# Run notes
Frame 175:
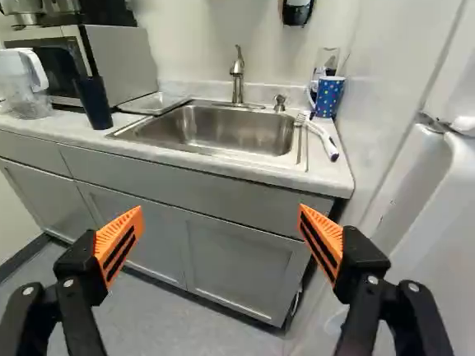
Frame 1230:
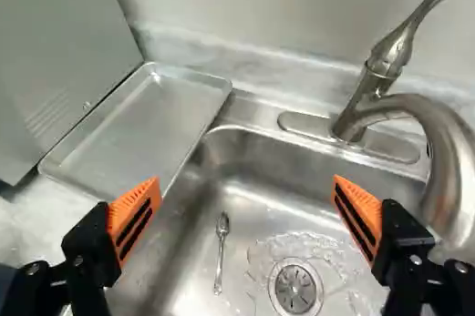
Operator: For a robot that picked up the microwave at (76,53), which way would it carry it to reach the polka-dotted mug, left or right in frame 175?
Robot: Right
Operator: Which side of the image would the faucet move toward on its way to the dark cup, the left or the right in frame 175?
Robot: Left
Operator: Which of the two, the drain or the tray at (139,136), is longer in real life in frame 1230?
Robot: The tray
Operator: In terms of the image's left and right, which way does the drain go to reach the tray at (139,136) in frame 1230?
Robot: Left
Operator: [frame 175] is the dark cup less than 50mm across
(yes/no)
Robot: No
